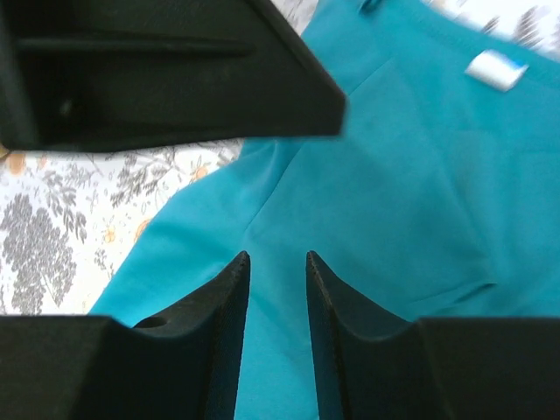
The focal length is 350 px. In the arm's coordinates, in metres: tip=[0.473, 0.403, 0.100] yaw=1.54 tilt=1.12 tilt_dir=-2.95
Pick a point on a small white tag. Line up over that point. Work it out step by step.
Small white tag: at (491, 66)
Spot straight below the gripper: (323, 265)
Error right in the image ~ 0.098 m
Error up in the image ~ 0.106 m
Image right, in the arm's axes = (cos(yaw), sin(yaw)) = (cos(1.54), sin(1.54)) = (0.031, 1.000)
Image up, in the arm's axes = (-sin(yaw), cos(yaw)) = (-1.000, 0.031)
Move = error right * image right + error up * image up = 0.098 * (0.031, 1.000) + 0.106 * (-1.000, 0.031) = (-0.103, 0.101) m
Target = tip + move = (0.473, 0.403) + (-0.103, 0.101) = (0.370, 0.504) m
Distance to move = sqrt((-0.103)**2 + 0.101**2) = 0.144 m
Lined up already (within 0.02 m)? 0.144 >= 0.02, so no
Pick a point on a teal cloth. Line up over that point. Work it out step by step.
Teal cloth: at (430, 206)
Spot straight below the gripper: (323, 265)
Error right in the image ~ 0.061 m
Error up in the image ~ 0.031 m
Image right, in the arm's axes = (cos(yaw), sin(yaw)) = (cos(1.54), sin(1.54)) = (0.031, 1.000)
Image up, in the arm's axes = (-sin(yaw), cos(yaw)) = (-1.000, 0.031)
Move = error right * image right + error up * image up = 0.061 * (0.031, 1.000) + 0.031 * (-1.000, 0.031) = (-0.029, 0.062) m
Target = tip + move = (0.473, 0.403) + (-0.029, 0.062) = (0.444, 0.465) m
Distance to move = sqrt((-0.029)**2 + 0.062**2) = 0.068 m
Lined up already (within 0.02 m)? 0.068 >= 0.02, so no
